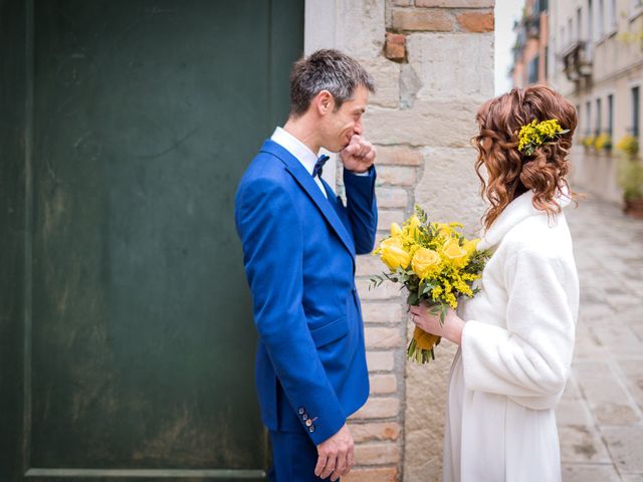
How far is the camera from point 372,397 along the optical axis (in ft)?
9.66

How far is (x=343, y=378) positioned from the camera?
2.08 m

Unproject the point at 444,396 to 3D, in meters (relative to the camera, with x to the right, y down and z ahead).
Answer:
(0.53, 0.67, 2.94)

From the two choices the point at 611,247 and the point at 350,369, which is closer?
the point at 350,369

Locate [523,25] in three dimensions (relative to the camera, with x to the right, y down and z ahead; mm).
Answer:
(10623, -11308, 35562)

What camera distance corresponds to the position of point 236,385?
3111mm

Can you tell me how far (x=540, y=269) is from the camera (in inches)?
70.8

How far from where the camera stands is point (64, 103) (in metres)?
2.95

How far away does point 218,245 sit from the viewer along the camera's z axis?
3.04 m

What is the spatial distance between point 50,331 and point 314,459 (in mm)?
1559

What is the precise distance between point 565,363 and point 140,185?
197 cm

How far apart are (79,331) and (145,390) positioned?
394 mm

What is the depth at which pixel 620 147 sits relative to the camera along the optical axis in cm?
1622

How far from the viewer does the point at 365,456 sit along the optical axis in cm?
295

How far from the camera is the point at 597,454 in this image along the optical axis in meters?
4.08

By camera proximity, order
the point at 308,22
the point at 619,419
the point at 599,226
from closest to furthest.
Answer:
the point at 308,22 → the point at 619,419 → the point at 599,226

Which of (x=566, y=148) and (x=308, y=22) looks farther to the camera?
(x=308, y=22)

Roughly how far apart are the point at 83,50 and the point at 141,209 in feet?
2.38

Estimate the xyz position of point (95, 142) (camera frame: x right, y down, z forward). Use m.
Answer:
(-0.99, -0.43, 2.97)

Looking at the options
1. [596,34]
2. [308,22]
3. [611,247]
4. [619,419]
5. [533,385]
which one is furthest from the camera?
[596,34]

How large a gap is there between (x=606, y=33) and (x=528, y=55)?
71.4 feet

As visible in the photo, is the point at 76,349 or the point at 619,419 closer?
the point at 76,349

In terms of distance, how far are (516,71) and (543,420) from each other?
166ft
